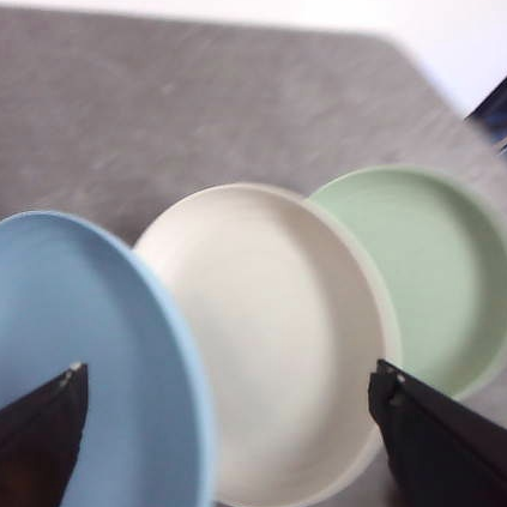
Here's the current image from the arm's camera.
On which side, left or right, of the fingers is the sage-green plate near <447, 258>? Right
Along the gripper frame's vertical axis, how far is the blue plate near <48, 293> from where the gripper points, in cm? 4.5cm down
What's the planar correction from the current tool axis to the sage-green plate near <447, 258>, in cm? 17.8cm to the right and 7.6cm down
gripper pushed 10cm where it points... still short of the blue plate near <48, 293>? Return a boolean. True
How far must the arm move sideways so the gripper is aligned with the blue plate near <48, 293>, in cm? 10.1cm to the left
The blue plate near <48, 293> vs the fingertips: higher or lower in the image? Higher
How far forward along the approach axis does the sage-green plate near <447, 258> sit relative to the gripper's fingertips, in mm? 310mm
